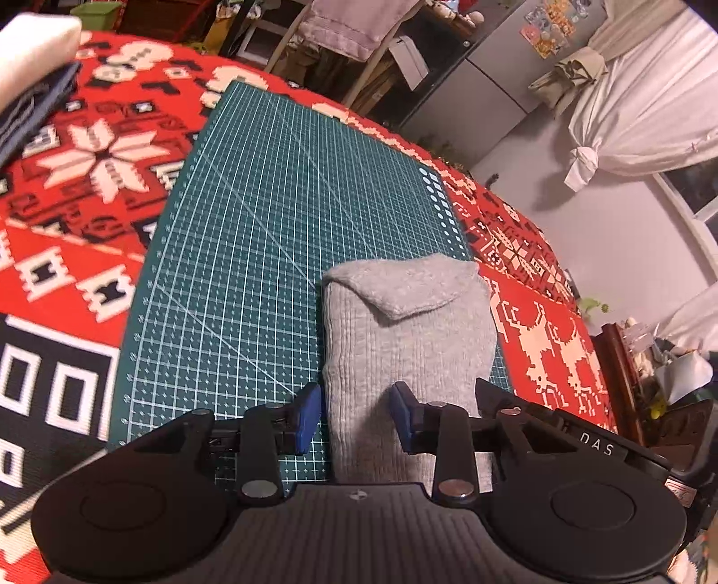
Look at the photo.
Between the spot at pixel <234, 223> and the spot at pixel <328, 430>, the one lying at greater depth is the spot at pixel <234, 223>.
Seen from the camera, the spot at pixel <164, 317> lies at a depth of 14 centimetres.
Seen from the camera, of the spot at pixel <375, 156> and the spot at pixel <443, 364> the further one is the spot at pixel <375, 156>.
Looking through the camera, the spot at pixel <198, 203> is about 18 centimetres away.
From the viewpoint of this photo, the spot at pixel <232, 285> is 17 centimetres away.
